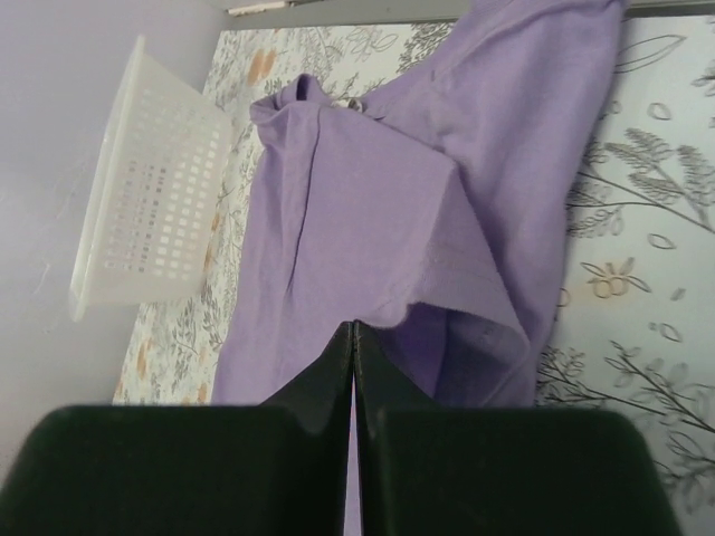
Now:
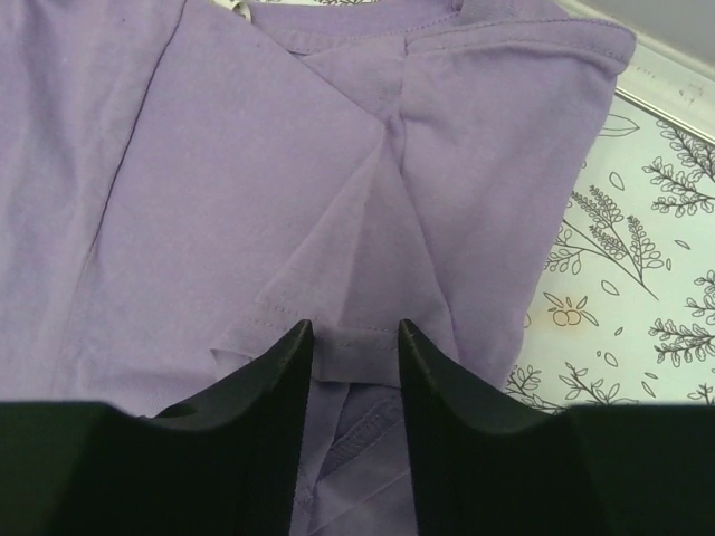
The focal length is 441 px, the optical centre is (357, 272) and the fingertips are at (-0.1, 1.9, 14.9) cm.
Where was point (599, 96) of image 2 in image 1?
[594, 33]
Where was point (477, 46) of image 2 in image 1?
[468, 52]
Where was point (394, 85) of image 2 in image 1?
[427, 112]
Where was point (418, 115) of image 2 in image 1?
[444, 128]
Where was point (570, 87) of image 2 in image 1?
[556, 42]
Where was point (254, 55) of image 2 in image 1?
[356, 131]
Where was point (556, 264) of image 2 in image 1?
[594, 228]
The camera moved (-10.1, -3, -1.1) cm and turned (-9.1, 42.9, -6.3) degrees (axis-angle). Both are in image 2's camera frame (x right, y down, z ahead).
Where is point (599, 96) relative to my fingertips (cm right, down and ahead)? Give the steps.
In image 1: (594, 33)
Lens distortion: small
Without the rotation = (594, 33) rotated by (9.1, -42.9, 6.3) degrees = (275, -23)
Parallax in x = 275 - 599 = -324 px
Pixels from centre = 275 - 357 = -82 px
Depth = (focal length * move right - pixels from centre * move ahead) / parallax = (441 * (-10.1) - (-82) * (-1.1)) / (-324) = (-4454.1 - 90.2) / (-324) = -4544.3 / (-324) = 14.0 cm
Right of the camera: about 7.8 cm
Down from the camera: about -5.7 cm
Offset = (right, down, depth) - fingertips = (7.8, -5.7, 14.0) - (-0.1, 1.9, 14.9) = (7.9, -7.6, -0.9) cm
Is that point where the fingertips would close? no
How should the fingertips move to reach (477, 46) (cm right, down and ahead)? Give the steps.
In image 1: (468, 52)
Lens distortion: small
Without the rotation = (468, 52) rotated by (9.1, -42.9, 6.3) degrees = (144, -75)
Parallax in x = 144 - 477 = -333 px
Pixels from centre = 144 - 357 = -213 px
Depth = (focal length * move right - pixels from centre * move ahead) / parallax = (441 * (-10.1) - (-213) * (-1.1)) / (-333) = (-4454.1 - 234.3) / (-333) = -4688.4 / (-333) = 14.1 cm
Right of the camera = (x - centre x) * depth / focal length = (477 - 357) * 14.1 / 441 = 3.8 cm
Down from the camera = (y - centre y) * depth / focal length = (46 - 272) * 14.1 / 441 = -7.2 cm
Offset = (right, down, depth) - fingertips = (3.8, -7.2, 14.1) - (-0.1, 1.9, 14.9) = (3.9, -9.1, -0.8) cm
Is that point where the fingertips would close? no
